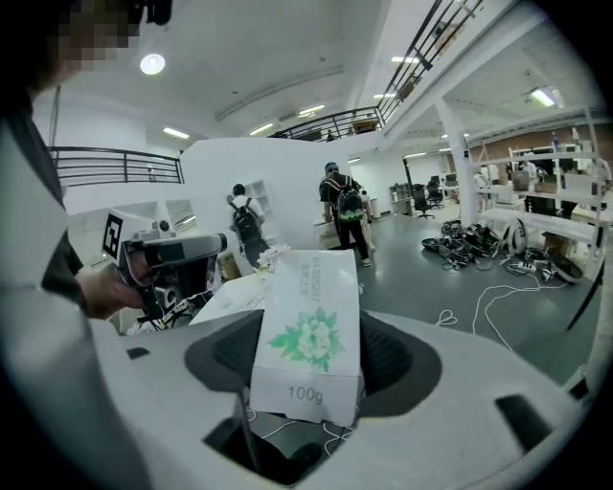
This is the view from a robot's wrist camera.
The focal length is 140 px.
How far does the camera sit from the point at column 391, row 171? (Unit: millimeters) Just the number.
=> 4691
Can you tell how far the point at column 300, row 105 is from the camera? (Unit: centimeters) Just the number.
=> 512.0
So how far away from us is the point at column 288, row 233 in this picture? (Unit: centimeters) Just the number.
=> 299.0
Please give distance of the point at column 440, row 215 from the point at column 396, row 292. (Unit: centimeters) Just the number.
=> 415.1
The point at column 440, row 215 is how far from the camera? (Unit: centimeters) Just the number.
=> 359.1
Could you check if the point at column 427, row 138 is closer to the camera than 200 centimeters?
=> no
